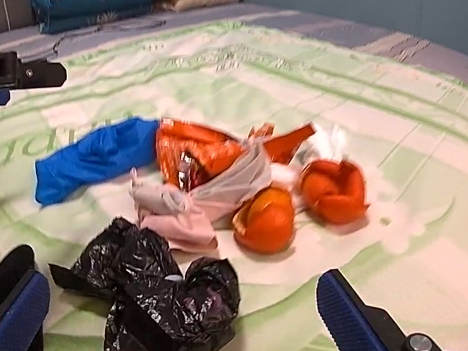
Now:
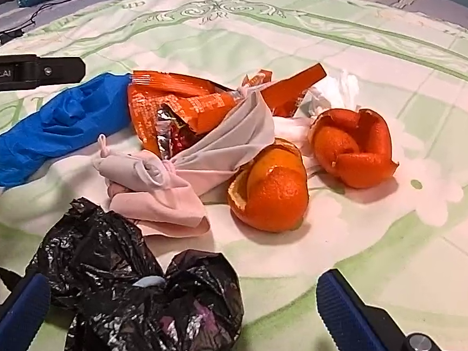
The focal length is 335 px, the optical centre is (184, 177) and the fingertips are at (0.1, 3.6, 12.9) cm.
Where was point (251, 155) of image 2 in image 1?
[252, 194]
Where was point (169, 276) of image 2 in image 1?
[189, 274]
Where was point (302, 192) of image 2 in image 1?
[289, 223]
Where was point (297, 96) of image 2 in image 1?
[292, 148]
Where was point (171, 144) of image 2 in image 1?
[189, 181]
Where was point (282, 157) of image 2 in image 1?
[276, 195]
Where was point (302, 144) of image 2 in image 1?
[293, 186]
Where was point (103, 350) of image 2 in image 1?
[138, 323]
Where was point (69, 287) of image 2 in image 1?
[107, 283]
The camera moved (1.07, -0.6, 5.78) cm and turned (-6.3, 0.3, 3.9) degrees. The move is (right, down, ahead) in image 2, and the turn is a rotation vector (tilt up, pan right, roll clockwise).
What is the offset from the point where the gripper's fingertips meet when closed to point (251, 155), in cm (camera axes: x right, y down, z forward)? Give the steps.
In image 1: (252, 194)
Lens distortion: small
With the camera's turn undone = (252, 194) rotated by (6.3, -0.3, -3.9) degrees = (250, 153)
Shift in y = 153 - 155 = -2 px, too small to triangulate
Depth by eye ≈ 19.1 cm
Right of the camera = (x - centre x) · depth / focal length = (251 - 184) · 19.1 / 335 = 3.8 cm
Down from the camera = (y - centre y) · depth / focal length = (155 - 177) · 19.1 / 335 = -1.3 cm
From the fingertips = (right, down, depth) - fingertips = (3.8, -1.3, 19.1) - (0.1, 3.6, 12.9) = (3.7, -4.9, 6.2) cm
Is that point where the fingertips would close? no
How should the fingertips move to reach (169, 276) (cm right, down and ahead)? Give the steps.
In image 1: (189, 274)
Lens distortion: small
With the camera's turn undone = (189, 274) rotated by (6.3, -0.3, -3.9) degrees = (192, 235)
Shift in y = 235 - 276 = -41 px
Pixels from centre = 235 - 177 = 58 px
Depth = (focal length · move down - pixels from centre · move ahead) / shift = (335 · (-0.6) - 58 · 5.78) / (-41) = (-201 - 335.24) / (-41) = -536.24 / (-41) = 13.1 cm
Right of the camera = (x - centre x) · depth / focal length = (169 - 184) · 13.1 / 335 = -0.6 cm
Down from the camera = (y - centre y) · depth / focal length = (276 - 177) · 13.1 / 335 = 3.9 cm
From the fingertips = (right, down, depth) - fingertips = (-0.6, 3.9, 13.1) - (0.1, 3.6, 12.9) = (-0.7, 0.3, 0.2) cm
Is that point where the fingertips would close? yes
